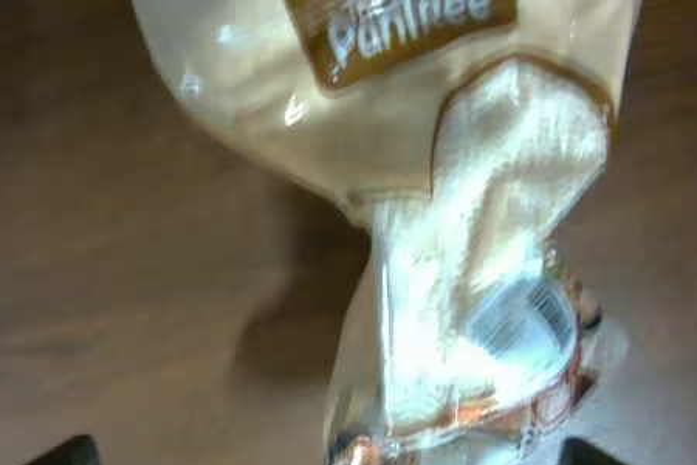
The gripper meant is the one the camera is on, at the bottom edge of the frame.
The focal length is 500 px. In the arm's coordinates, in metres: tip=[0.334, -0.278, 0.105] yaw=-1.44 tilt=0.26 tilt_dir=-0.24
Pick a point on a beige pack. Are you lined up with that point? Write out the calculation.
Beige pack: pixel (425, 106)
Going straight down, the gripper lands at: (304, 312)
Offset right in the picture ≈ 0.037 m
Offset up in the picture ≈ 0.076 m
Picture right, in the arm's axes = (cos(yaw), sin(yaw)) = (cos(-1.44), sin(-1.44)) = (0.130, -0.991)
Picture up, in the arm's axes = (-sin(yaw), cos(yaw)) = (0.991, 0.130)
Move = offset right × picture right + offset up × picture up = 0.037 × (0.130, -0.991) + 0.076 × (0.991, 0.130) = (0.080, -0.027) m
Target = tip + move = (0.334, -0.278) + (0.080, -0.027) = (0.414, -0.305) m
Length of the move = √(0.080² + (-0.027)²) = 0.084 m
Lined up (within 0.02 m)? 0.084 ≥ 0.02, so no
